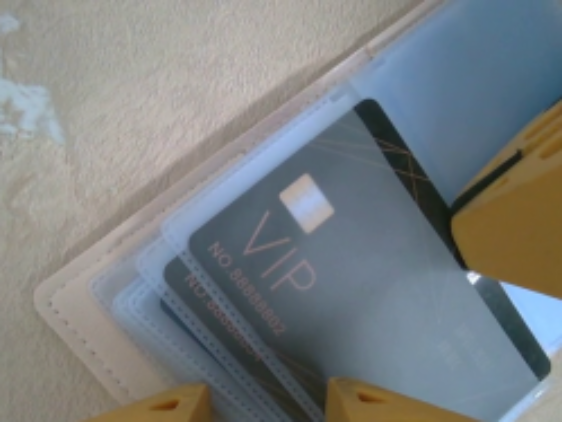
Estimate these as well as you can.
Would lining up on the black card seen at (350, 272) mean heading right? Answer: yes
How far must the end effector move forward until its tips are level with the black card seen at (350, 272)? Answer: 0.6 inches
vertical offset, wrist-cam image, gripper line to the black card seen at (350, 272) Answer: 1.0 inches up
